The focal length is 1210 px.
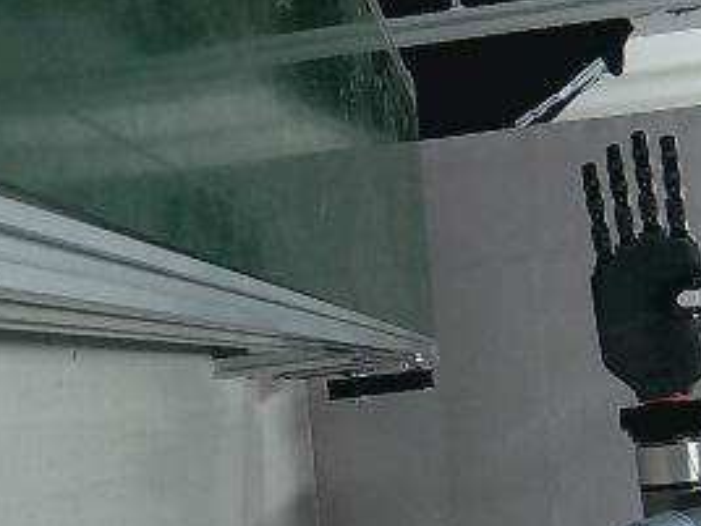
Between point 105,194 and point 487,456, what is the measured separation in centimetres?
126.3

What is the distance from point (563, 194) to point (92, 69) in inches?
49.96

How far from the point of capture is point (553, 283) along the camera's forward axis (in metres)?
1.517

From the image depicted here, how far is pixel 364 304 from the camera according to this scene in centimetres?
76.4

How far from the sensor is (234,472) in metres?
1.156

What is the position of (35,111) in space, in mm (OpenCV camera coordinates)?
(-68, -32, 263)

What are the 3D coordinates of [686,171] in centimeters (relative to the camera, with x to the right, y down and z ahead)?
(41.7, -11.2, 150.8)

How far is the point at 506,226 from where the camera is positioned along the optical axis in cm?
153.3

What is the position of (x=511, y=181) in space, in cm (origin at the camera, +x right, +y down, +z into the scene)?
(20.4, -10.1, 154.0)

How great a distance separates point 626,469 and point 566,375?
139 mm

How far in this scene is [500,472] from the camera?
4.956 feet

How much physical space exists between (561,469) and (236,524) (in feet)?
1.722

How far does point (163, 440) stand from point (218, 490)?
154 mm

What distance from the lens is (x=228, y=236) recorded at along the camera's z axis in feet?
1.403

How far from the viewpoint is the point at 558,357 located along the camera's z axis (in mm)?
1509

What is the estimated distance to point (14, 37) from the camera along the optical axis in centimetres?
25.7

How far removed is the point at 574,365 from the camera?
1.506m

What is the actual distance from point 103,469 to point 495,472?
2.599 feet
